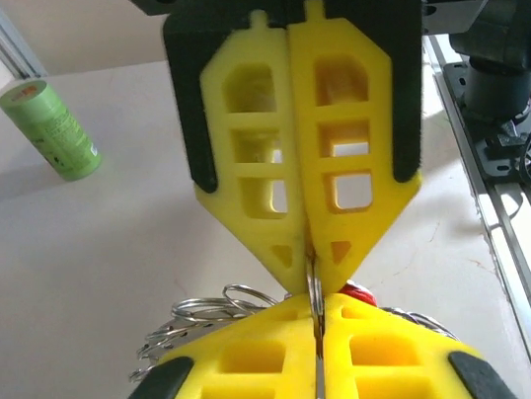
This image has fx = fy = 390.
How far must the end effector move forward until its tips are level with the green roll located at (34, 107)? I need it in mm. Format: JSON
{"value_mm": 303}

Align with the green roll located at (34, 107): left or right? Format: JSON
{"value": "left"}

